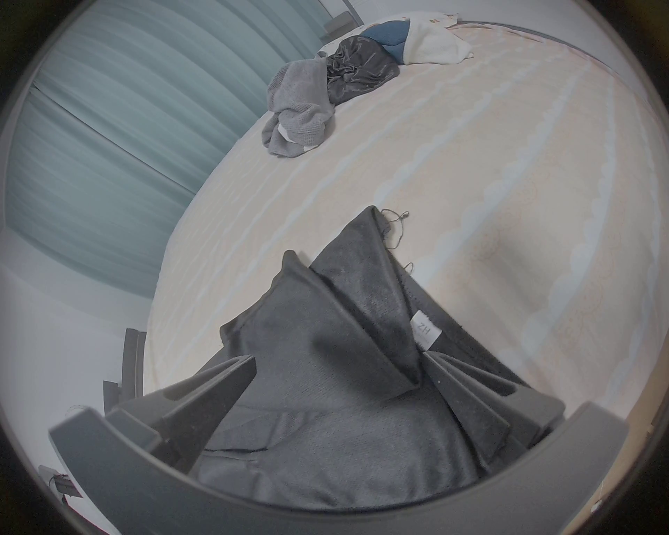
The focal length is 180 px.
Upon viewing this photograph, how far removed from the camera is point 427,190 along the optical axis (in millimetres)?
130

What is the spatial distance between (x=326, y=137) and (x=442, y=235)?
9.64 inches

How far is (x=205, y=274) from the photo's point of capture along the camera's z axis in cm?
31.4

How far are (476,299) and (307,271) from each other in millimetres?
121

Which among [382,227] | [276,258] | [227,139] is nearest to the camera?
[382,227]

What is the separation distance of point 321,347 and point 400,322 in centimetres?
5.6

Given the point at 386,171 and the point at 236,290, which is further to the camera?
the point at 236,290

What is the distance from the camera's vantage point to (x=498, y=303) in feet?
0.27

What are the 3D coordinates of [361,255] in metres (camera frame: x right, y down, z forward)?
(0.020, -0.009, 0.126)

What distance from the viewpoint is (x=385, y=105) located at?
204 mm

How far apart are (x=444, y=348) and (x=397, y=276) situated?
0.05 metres

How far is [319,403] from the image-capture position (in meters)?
0.10

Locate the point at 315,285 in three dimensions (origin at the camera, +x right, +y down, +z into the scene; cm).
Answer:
(-1.4, 1.3, 13.9)

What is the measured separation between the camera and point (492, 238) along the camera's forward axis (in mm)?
93

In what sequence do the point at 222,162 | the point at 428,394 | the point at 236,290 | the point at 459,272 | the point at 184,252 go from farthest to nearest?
the point at 222,162 → the point at 184,252 → the point at 236,290 → the point at 459,272 → the point at 428,394

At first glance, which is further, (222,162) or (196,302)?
(222,162)

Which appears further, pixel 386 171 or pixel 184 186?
pixel 184 186

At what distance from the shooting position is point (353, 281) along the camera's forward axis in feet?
0.41

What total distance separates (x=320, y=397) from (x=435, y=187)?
0.17 metres

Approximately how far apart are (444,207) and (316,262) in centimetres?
10.9

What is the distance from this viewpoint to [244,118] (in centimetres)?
95.0

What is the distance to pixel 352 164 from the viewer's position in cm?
18.9

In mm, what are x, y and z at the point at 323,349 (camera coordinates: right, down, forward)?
(-7, 56, 118)
